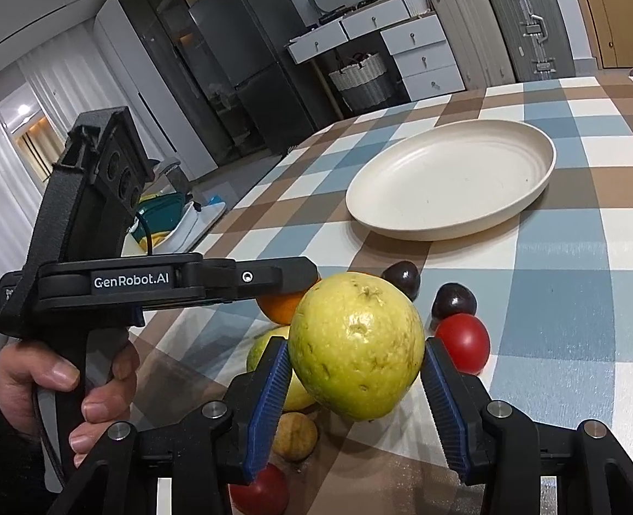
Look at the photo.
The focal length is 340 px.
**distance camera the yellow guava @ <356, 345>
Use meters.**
Around 0.095 m.

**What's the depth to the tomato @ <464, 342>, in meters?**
Around 0.143 m.

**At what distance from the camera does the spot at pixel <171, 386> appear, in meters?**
Around 0.269 m.

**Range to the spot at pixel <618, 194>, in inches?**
Around 6.9 in.

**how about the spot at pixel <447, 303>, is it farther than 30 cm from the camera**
Nope.

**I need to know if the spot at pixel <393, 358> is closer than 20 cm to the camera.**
Yep.

